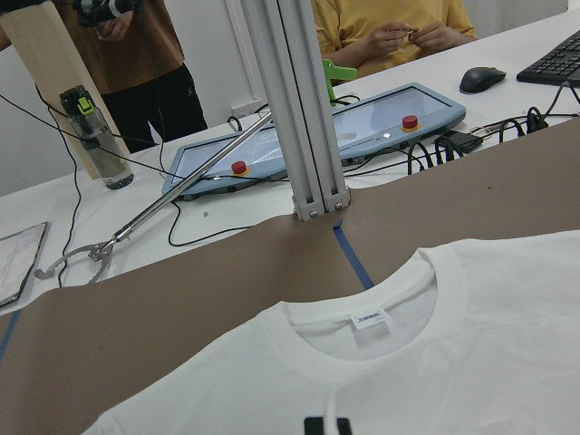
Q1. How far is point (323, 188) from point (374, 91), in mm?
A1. 680 mm

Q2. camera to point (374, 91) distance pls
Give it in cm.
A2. 108.7 cm

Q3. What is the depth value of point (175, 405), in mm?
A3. 351 mm

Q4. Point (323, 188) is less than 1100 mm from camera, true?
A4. yes

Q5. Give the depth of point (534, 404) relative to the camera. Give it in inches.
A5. 11.2 in

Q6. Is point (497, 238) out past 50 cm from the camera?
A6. no

